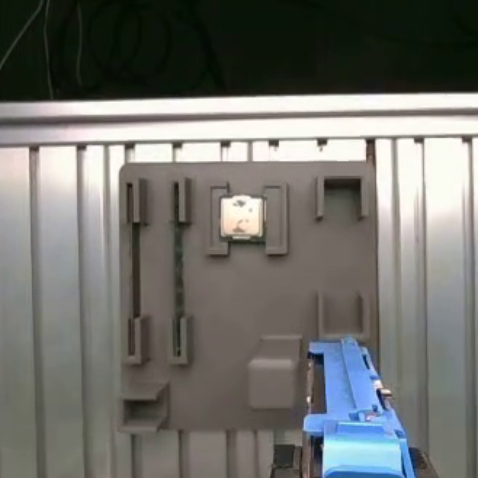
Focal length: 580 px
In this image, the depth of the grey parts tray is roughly 46.5 cm.
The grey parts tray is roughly 20.2 cm across.
